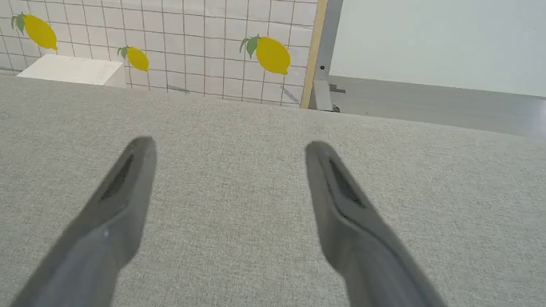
Q: Depth estimate for the spot at <133, 301>, please. Round it. Tell me briefly.
A: Depth: 23 centimetres.
Q: How far into the scene is the spot at <43, 39>, counting from the camera? Round it. Answer in a sentence.
A: I'd estimate 91 centimetres.
Q: Depth comparison between the spot at <137, 221> and the spot at <494, 105>: which is farther? Answer in a sentence.
A: The spot at <494, 105> is further away.
Q: Give me the range from the camera to the spot at <344, 249>. Round it. Tell me briefly.
A: Looks like 9 centimetres.
Q: From the camera, how far is the spot at <241, 61>? Round it. Answer in a sentence.
A: The depth is 92 centimetres.
Q: Find the distance between the spot at <3, 240> and the camera. Round it. Answer in a sentence.
A: I'd estimate 25 centimetres.
Q: Measure the straight-line distance from the spot at <137, 221> to the spot at <344, 249>. Round it. Answer in a sentence.
A: The distance is about 5 centimetres.
